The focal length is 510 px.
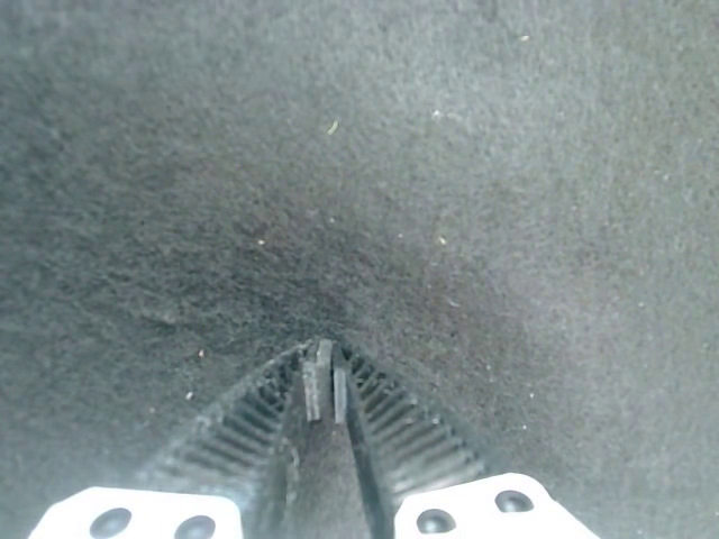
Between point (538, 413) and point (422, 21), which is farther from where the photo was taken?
point (538, 413)

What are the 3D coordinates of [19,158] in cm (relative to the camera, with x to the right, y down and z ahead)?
(-6.3, -1.9, 9.7)

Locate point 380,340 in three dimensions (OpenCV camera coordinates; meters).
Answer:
(0.006, 0.019, 0.120)

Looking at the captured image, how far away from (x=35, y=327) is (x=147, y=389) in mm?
27

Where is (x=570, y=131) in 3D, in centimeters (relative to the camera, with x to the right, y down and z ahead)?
(4.4, -2.7, 10.5)

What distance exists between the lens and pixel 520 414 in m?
0.129

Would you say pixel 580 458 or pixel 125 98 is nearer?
pixel 125 98

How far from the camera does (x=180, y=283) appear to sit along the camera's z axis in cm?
11.1

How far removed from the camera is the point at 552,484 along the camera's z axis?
0.134 metres

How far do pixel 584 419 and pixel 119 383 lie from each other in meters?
0.114

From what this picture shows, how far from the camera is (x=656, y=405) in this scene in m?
0.125

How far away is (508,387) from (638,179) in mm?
56

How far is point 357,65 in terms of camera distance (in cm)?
9.7

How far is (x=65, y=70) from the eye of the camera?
92mm

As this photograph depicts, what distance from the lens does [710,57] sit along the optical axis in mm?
108

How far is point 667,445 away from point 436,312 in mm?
67

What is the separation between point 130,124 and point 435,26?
63mm

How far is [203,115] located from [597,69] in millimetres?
80

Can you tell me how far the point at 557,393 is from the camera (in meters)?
0.129

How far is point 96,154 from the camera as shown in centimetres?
10.4

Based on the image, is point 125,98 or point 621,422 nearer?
point 125,98
